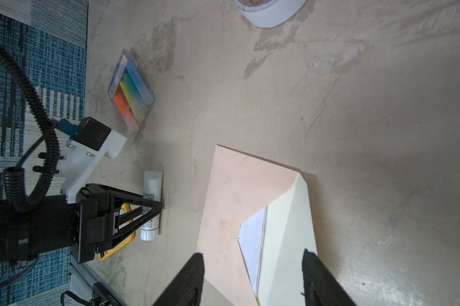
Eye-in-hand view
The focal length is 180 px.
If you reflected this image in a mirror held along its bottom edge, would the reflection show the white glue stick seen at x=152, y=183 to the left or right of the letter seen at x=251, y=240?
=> Left.
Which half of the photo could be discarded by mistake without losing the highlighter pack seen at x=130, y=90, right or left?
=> Right.
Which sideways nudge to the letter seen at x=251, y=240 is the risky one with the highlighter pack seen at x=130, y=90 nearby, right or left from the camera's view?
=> Left.
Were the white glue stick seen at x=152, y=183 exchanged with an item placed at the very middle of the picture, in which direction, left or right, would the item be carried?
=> Left.
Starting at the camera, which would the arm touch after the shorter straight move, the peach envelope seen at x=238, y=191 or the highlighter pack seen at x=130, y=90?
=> The peach envelope.
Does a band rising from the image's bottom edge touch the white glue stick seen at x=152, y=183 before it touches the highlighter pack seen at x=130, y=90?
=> Yes.
